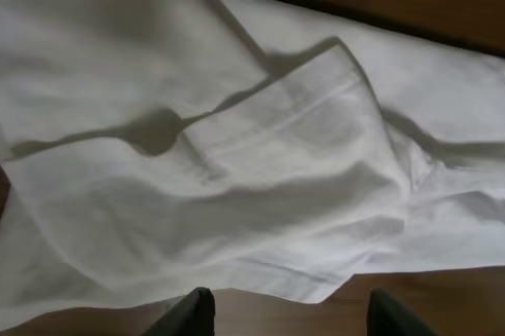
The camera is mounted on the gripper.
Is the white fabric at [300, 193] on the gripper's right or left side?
right
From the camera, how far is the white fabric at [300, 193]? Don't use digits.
twenty centimetres
